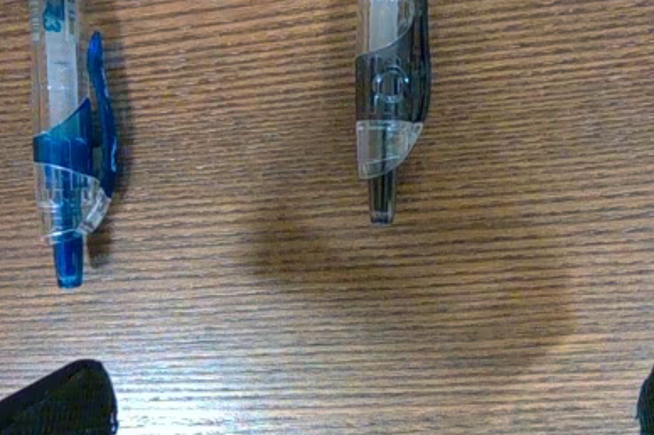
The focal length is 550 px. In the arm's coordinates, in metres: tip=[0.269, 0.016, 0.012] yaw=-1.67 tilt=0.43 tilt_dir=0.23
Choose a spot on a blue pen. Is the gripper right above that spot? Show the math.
Blue pen: at (75, 193)
Spot straight below the gripper: (398, 347)
Gap right in the image ~ -0.069 m
Gap up in the image ~ 0.032 m
Image right, in the arm's axes = (cos(yaw), sin(yaw)) = (cos(-1.67), sin(-1.67)) = (-0.099, -0.995)
Image up, in the arm's axes = (-sin(yaw), cos(yaw)) = (0.995, -0.099)
Move = gap right * image right + gap up * image up = -0.069 * (-0.099, -0.995) + 0.032 * (0.995, -0.099) = (0.039, 0.065) m
New position = tip + move = (0.269, 0.016) + (0.039, 0.065) = (0.308, 0.081) m
Length of the move = sqrt(0.039**2 + 0.065**2) = 0.076 m
Lined up (within 0.02 m)? 0.076 >= 0.02, so no
